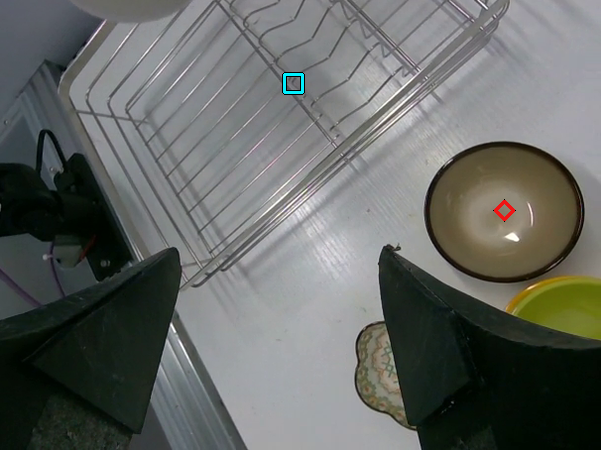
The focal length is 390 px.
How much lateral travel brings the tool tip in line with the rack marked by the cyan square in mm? 6 millimeters right.
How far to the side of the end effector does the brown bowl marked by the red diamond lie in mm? 197 millimeters right.
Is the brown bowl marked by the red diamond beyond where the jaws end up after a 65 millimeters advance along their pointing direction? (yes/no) Yes.
